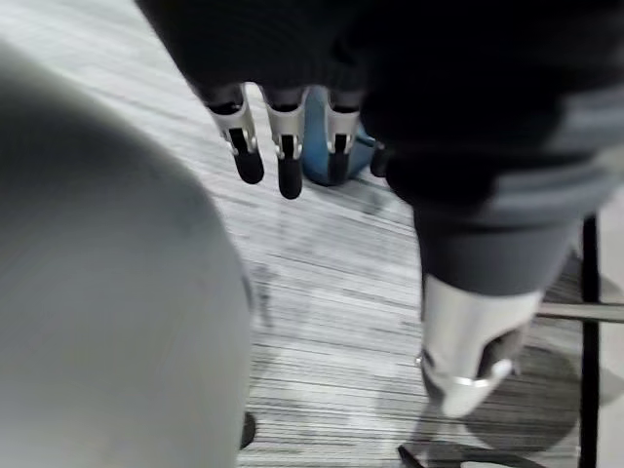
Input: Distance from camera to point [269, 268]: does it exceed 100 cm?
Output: No.
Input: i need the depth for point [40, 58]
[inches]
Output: 19.5 in.
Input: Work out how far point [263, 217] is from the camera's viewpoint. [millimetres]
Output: 611 mm.
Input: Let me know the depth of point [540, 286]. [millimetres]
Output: 57 mm.
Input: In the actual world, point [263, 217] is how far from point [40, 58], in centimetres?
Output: 46.1 cm.
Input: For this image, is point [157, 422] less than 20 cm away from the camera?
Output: Yes.
